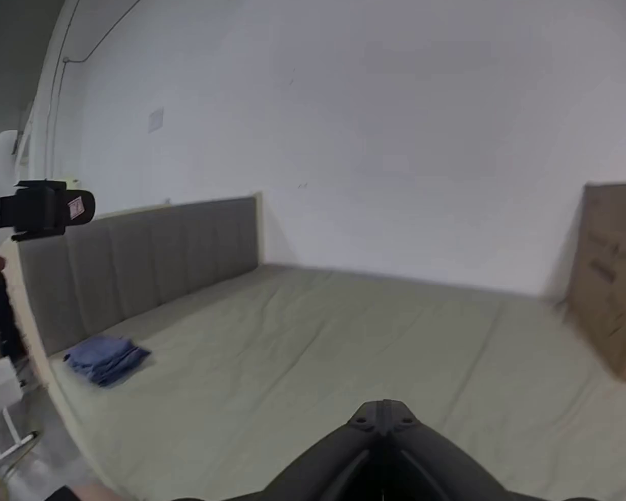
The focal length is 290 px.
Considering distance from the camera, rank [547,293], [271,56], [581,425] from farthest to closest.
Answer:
1. [271,56]
2. [547,293]
3. [581,425]

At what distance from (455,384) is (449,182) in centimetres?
85.4

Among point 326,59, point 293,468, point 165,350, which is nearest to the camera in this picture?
point 293,468

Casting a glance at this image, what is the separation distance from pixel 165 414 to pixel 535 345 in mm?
913

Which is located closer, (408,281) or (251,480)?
(251,480)

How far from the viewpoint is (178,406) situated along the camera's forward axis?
0.492 m

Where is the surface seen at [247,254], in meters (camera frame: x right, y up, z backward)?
(-0.337, -0.015, -1.478)

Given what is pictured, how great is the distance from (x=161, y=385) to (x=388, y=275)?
101.8 centimetres

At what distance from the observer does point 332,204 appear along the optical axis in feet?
4.480

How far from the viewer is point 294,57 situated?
1.334m

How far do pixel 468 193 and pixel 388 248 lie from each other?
42.9cm

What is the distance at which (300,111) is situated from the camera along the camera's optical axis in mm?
1370

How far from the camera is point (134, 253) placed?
94.6 cm

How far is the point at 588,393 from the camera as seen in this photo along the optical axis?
363mm

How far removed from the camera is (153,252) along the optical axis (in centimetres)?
101.6

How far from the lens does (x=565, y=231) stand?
2.768 feet

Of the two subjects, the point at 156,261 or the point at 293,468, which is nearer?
the point at 293,468

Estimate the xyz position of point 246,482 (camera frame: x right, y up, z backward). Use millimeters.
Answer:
(-117, -323, -323)

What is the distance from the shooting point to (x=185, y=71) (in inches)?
68.80

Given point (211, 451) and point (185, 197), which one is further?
point (185, 197)

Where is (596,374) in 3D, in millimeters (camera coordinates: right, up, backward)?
(672, -290, -408)

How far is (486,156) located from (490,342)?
2.481 feet

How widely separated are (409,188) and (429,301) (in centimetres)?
49.7
